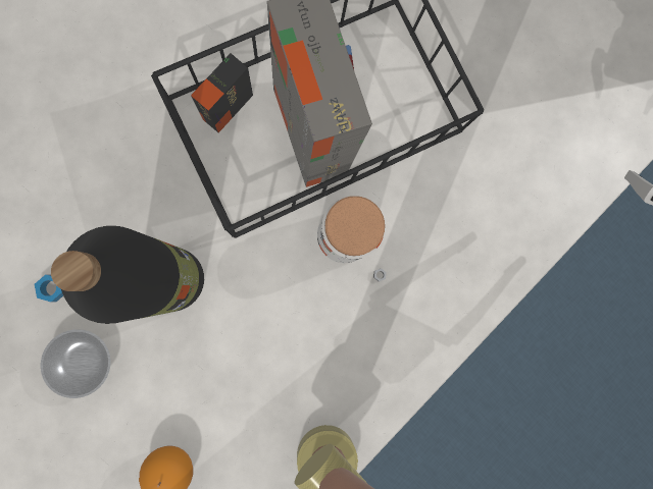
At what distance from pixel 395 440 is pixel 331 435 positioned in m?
0.800

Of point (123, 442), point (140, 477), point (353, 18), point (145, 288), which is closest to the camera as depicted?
point (145, 288)

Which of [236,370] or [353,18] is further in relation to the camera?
[353,18]

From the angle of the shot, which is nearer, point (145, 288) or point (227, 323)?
point (145, 288)

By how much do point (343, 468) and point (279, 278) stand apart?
25.8 centimetres

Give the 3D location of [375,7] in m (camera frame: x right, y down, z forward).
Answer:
(0.072, -0.347, 0.721)

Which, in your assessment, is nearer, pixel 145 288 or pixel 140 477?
pixel 145 288

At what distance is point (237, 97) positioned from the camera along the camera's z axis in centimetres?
65.5

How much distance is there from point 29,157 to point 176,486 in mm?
475

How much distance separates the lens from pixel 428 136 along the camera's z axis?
24.82 inches

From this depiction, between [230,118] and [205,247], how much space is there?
7.22 inches

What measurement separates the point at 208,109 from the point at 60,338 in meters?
0.349

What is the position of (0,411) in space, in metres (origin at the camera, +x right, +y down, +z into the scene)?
(-0.424, 0.217, 0.640)

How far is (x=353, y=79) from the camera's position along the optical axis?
48.7 centimetres

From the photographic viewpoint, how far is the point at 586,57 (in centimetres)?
74.8

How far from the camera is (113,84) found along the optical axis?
689 mm

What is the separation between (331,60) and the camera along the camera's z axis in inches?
19.19

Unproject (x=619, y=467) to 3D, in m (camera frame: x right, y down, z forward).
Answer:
(0.832, 0.633, 1.397)

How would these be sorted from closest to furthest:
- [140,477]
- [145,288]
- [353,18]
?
[145,288] < [140,477] < [353,18]

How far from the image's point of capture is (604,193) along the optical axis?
73.1 centimetres

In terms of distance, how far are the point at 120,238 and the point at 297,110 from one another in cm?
22.5

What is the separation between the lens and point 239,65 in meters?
0.613

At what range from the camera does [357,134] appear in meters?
0.509
